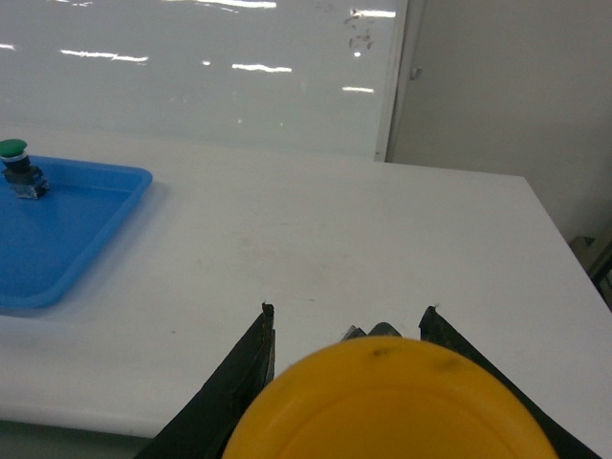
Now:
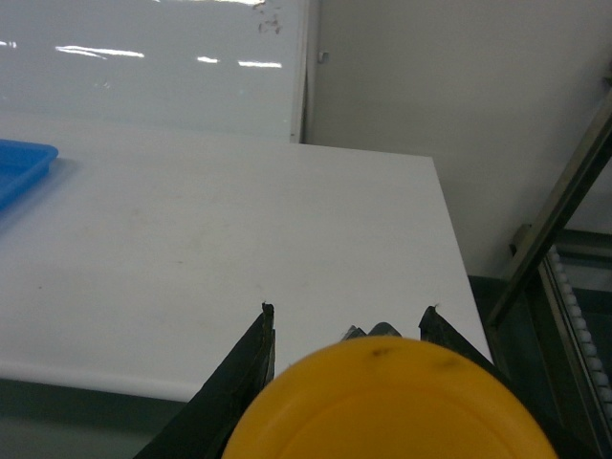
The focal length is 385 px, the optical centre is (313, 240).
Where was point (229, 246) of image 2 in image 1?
[356, 280]
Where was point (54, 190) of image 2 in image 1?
[154, 218]
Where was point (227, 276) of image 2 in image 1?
[366, 316]
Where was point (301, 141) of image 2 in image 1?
[386, 159]
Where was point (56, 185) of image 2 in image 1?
[154, 211]
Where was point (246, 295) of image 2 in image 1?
hidden
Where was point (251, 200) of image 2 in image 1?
[360, 227]
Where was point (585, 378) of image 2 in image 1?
out of view
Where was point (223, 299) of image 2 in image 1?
hidden
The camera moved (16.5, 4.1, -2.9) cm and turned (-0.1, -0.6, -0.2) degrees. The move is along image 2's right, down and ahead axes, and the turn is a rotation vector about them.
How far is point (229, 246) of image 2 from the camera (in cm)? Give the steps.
Match in image 1: (356, 280)
Lens distortion: small
Without the rotation = (356, 280) rotated by (0.1, 0.6, 0.2) degrees = (360, 280)
Disparity in x = 360 − 229 = 131 px
Pixels from centre = 360 − 313 = 47 px
Depth = (focal length × move right − pixels from centre × move ahead) ÷ disparity = (385 × 16.5 − 47 × (-2.9)) ÷ 131 = (6352.5 − (-136.3)) ÷ 131 = 6488.8 ÷ 131 = 49.5 cm
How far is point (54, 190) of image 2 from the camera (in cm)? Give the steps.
Match in image 1: (154, 218)
Lens distortion: small
Without the rotation = (154, 218) rotated by (0.1, 0.6, 0.2) degrees = (159, 217)
Disparity in x = 159 − 54 = 105 px
Pixels from centre = 159 − 313 = -154 px
Depth = (focal length × move right − pixels from centre × move ahead) ÷ disparity = (385 × 16.5 − (-154) × (-2.9)) ÷ 105 = (6352.5 − 446.6) ÷ 105 = 5905.9 ÷ 105 = 56.2 cm
